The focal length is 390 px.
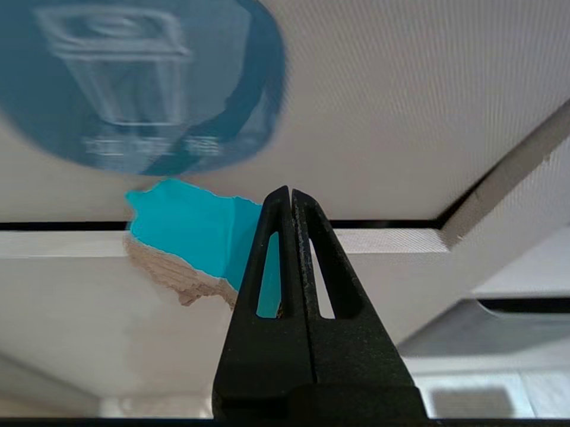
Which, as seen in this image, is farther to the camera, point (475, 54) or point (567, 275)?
point (567, 275)

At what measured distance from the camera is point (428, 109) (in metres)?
0.15

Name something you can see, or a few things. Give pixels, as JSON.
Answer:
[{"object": "torn cardboard scrap", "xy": [192, 243]}]

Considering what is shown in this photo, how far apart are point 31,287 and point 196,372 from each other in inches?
12.92

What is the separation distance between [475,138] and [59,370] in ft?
1.57

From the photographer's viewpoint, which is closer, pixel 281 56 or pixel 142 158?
pixel 281 56

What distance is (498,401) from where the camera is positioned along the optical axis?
2.374 ft

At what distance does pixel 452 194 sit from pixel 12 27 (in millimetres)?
197

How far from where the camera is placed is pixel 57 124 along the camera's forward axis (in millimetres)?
130

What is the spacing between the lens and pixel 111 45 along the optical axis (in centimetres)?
10.5

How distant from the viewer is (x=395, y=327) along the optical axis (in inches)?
14.90

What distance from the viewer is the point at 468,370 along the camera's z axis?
748mm

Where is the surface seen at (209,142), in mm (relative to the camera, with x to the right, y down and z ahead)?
(-30, -28, 151)

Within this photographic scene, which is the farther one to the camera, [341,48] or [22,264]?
[22,264]

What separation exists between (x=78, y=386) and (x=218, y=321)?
1.156 ft

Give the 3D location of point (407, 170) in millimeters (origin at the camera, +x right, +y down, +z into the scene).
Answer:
(58, -20, 187)

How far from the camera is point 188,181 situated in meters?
0.17

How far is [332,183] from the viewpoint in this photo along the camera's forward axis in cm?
19.1
